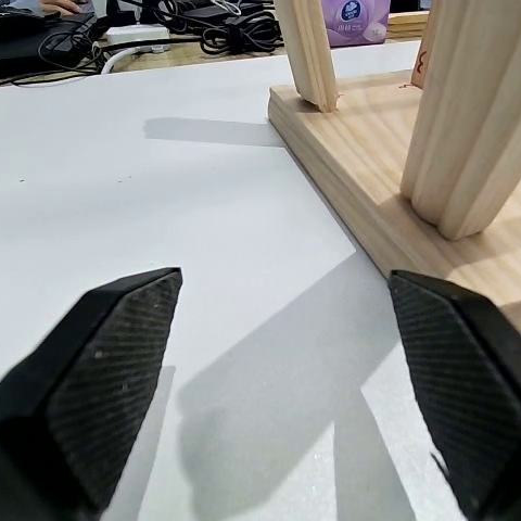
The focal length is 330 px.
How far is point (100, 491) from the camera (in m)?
0.061
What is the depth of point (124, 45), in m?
0.493
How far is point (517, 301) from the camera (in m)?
0.115
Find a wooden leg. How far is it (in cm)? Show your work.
Position in the image: (305, 49)
Edges: (289, 58), (329, 50)
Apparent size = √((329 − 289)² + (58 − 50)²) = 41 px
Real size ≈ 2.7 cm
Distance from the camera = focal length × real size ÷ apparent size = 330 × 2.7 ÷ 41 = 21.7 cm
